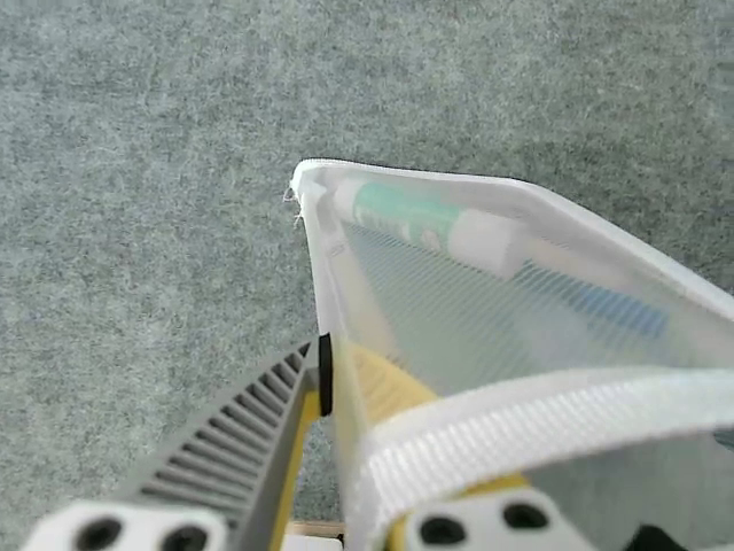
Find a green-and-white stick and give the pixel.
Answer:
(430, 223)

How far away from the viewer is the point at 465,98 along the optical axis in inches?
10.62

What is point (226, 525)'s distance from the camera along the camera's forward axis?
0.246 feet

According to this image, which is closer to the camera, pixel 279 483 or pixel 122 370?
pixel 279 483

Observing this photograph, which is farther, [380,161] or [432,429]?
[380,161]

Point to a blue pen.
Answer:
[598, 308]

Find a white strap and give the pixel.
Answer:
(552, 402)

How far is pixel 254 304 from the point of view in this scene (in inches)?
10.32

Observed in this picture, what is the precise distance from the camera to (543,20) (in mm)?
272

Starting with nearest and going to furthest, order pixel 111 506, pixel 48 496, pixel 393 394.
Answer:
1. pixel 111 506
2. pixel 393 394
3. pixel 48 496

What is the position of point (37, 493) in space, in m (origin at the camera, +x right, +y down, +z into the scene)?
(-0.154, 0.108, 0.254)

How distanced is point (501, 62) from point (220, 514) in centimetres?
25.9

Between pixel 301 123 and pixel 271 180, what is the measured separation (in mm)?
33

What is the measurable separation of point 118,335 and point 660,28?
321 mm

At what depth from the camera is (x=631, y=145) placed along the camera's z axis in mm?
277

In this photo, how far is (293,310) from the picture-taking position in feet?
0.868

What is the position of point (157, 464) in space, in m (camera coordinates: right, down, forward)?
(-0.033, 0.033, 0.088)

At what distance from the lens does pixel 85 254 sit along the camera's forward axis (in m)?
0.256

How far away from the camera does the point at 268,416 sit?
0.102m

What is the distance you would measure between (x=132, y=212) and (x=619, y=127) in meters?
0.254

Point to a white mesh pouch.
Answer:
[460, 310]
